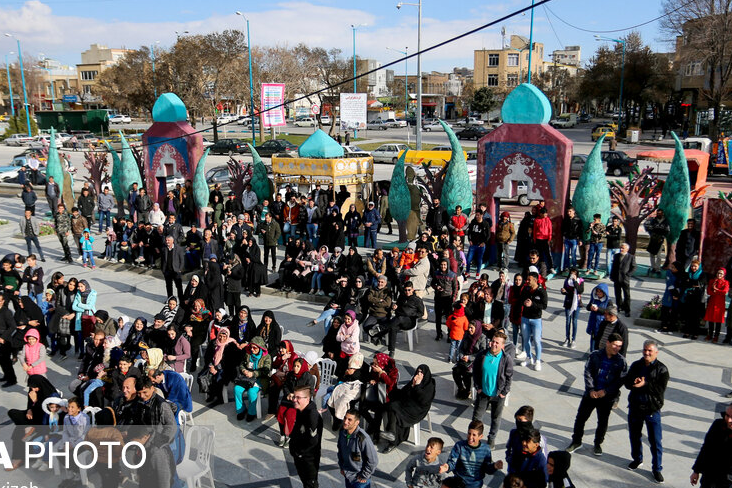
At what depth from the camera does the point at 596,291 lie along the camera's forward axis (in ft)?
31.7

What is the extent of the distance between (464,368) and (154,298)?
8.25 metres

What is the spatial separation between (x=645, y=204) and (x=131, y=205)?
1564 centimetres

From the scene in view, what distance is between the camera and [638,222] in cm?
1514

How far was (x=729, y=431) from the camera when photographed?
18.1 ft

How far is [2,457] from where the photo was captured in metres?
7.71

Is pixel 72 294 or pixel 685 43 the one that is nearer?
pixel 72 294

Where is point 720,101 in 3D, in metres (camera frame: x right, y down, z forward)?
(24.30, -9.73, 43.39)

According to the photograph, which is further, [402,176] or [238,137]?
[238,137]

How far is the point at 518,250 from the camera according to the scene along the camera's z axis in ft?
50.6

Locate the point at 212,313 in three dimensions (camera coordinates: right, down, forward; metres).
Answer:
(-2.75, 1.25, 11.14)

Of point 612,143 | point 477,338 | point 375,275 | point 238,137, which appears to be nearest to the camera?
point 477,338

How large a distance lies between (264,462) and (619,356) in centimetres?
450

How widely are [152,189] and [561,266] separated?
1491 cm

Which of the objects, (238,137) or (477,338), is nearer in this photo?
(477,338)

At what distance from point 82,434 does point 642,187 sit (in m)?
14.0

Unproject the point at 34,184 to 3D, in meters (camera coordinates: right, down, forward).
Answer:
(-16.25, -2.89, 30.75)

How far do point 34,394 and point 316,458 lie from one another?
3793mm

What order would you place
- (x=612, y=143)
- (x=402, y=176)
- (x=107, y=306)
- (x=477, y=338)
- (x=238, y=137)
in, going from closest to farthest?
1. (x=477, y=338)
2. (x=107, y=306)
3. (x=402, y=176)
4. (x=612, y=143)
5. (x=238, y=137)

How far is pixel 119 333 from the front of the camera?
996 cm

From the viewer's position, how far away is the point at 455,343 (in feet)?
34.1

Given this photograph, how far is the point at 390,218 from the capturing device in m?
19.8

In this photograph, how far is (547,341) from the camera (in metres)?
11.4
